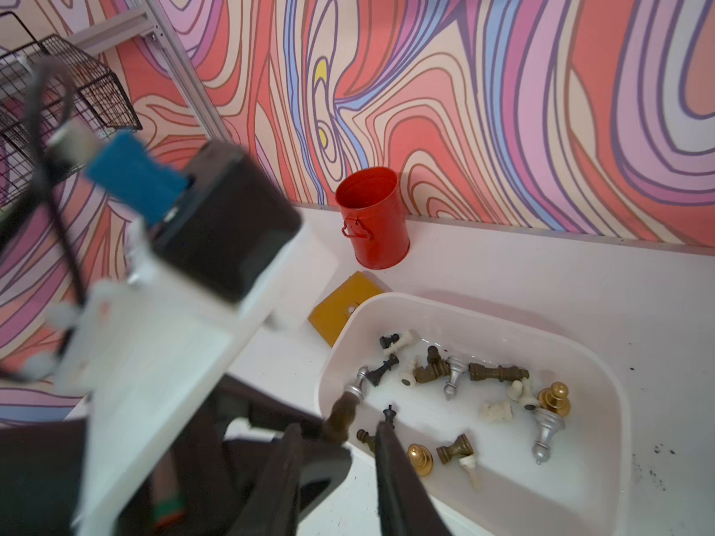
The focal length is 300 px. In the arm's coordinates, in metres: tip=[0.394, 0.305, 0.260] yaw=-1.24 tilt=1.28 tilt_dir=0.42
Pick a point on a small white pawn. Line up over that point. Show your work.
Small white pawn: at (469, 460)
Going straight down, the gripper lands: below the picture
Error right in the picture ≈ 0.054 m
Error up in the picture ≈ 0.053 m
Picture right, in the arm's axes = (cos(yaw), sin(yaw)) = (cos(-1.24), sin(-1.24)) = (0.325, -0.946)
Picture up, in the arm's axes = (-sin(yaw), cos(yaw)) = (0.946, 0.325)
Move = error right · picture right + error up · picture up = 0.054 · (0.325, -0.946) + 0.053 · (0.946, 0.325) = (0.068, -0.034) m
Goal = tip + move = (0.394, 0.305) + (0.068, -0.034) = (0.462, 0.271) m
Distance to move = √(0.068² + (-0.034)²) = 0.076 m
Lined up before the move (within 0.02 m)? 0.076 ≥ 0.02, so no
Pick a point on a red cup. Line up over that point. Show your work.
Red cup: at (368, 192)
Going straight down, the gripper lands: below the picture
Error right in the picture ≈ -0.002 m
Error up in the picture ≈ 0.400 m
Picture right, in the arm's axes = (cos(yaw), sin(yaw)) = (cos(-1.24), sin(-1.24)) = (0.325, -0.946)
Picture up, in the arm's axes = (-sin(yaw), cos(yaw)) = (0.946, 0.325)
Move = error right · picture right + error up · picture up = -0.002 · (0.325, -0.946) + 0.400 · (0.946, 0.325) = (0.378, 0.132) m
Goal = tip + move = (0.394, 0.305) + (0.378, 0.132) = (0.772, 0.437) m
Distance to move = √(0.378² + 0.132²) = 0.400 m
Lined up before the move (within 0.02 m)? 0.400 ≥ 0.02, so no
